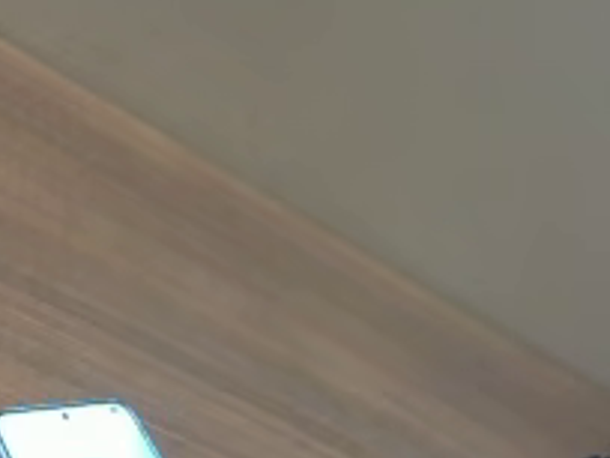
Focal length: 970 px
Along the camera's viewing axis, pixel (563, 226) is 0.717 meters out.
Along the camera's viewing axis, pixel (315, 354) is 0.544 meters out.
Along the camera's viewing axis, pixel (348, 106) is 0.648 meters out.
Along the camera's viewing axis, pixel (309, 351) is 0.539 meters out.
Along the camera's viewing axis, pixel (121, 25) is 0.598 meters out.
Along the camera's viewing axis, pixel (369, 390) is 0.550 meters out.
